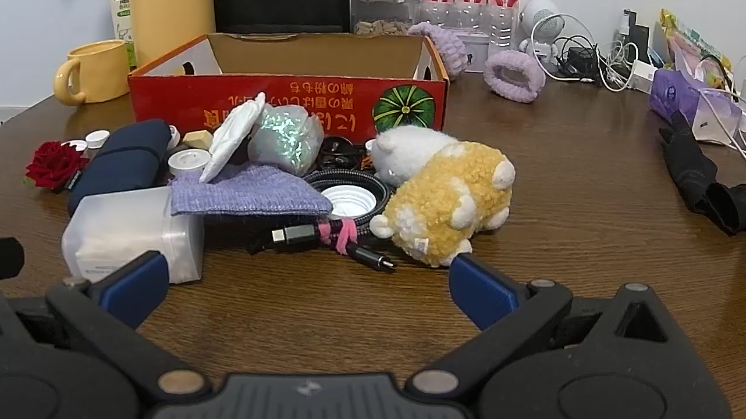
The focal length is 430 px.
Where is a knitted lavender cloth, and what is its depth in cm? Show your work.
Location: (252, 189)
Endpoints: (171, 188), (315, 190)
Size in the image = √((315 - 171)² + (190 - 188)²) = 144 px
Physical size ≈ 9.1 cm
Depth = focal length · physical size / size in the image = 430 · 9.1 / 144 = 27.2 cm
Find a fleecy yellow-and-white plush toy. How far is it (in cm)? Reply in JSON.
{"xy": [456, 194], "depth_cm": 24.0}
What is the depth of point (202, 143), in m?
0.39
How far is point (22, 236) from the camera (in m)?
0.29
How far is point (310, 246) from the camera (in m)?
0.27
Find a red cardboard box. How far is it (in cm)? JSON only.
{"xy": [362, 86], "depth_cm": 38.5}
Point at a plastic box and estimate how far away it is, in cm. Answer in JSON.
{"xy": [113, 228], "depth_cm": 23.9}
